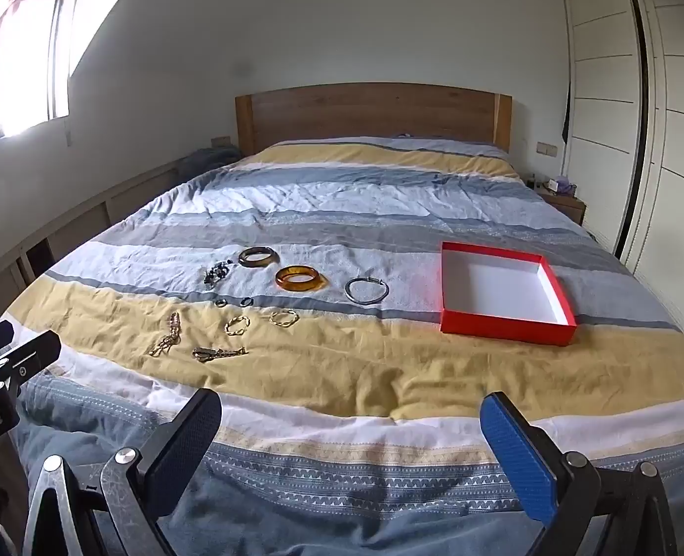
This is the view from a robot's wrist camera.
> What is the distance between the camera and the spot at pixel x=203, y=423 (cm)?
It's roughly 8.4 centimetres from the lens.
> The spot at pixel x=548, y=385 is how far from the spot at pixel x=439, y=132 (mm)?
It comes to 1844 millimetres.
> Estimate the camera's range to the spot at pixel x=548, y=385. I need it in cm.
28.7 centimetres or so.
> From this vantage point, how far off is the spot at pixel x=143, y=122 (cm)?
The camera is 148.1 centimetres from the spot at pixel x=143, y=122.
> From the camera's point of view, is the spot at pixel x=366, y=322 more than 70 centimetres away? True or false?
false
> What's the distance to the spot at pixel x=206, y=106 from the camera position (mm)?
I'd estimate 1884 millimetres.
